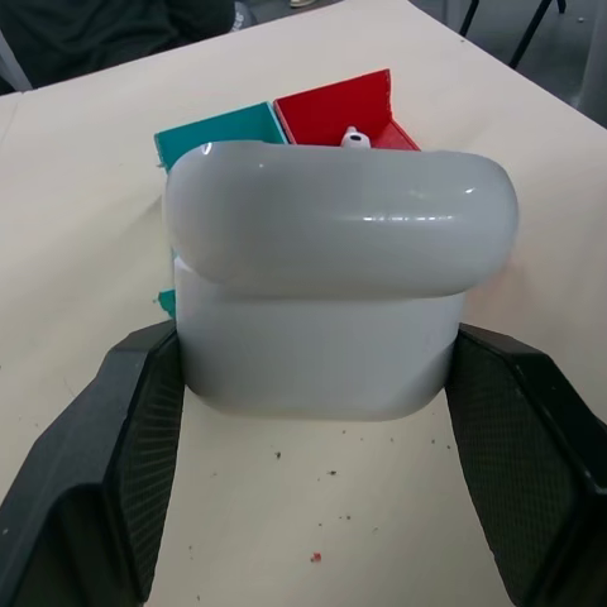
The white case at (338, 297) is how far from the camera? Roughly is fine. Looks like 8 centimeters.
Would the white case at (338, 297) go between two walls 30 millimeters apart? no
